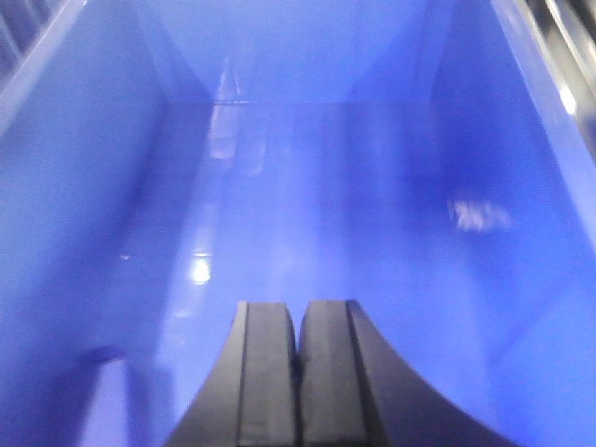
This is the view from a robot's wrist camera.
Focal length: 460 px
What's the distance to pixel (464,192) from the camera position? Reply in plain English.
Answer:
16 inches or so.
What's the distance to pixel (307,300) from the camera position? Reply in plain English.
Answer:
15 inches or so.
What's the distance to pixel (9,276) from the camera position? Reply in plain English.
Answer:
11 inches or so.
